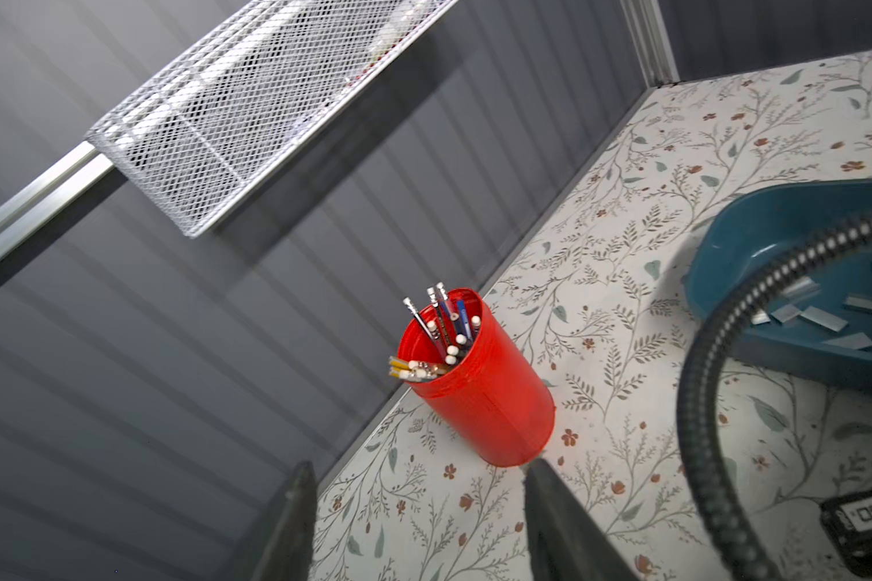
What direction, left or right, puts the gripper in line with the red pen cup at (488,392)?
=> Right, judging by the image.
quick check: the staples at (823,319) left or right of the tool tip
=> right
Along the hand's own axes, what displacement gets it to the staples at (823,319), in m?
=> Move 0.344 m right, 0.100 m down and 0.205 m forward.
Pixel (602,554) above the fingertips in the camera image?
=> No.
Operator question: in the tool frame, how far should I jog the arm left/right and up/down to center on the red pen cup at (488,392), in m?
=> Go 0.066 m right and 0.172 m down.
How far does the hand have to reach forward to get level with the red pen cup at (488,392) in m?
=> 0.203 m forward.
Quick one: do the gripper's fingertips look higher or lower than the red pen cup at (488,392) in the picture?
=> In the picture, the gripper's fingertips appear lower than the red pen cup at (488,392).
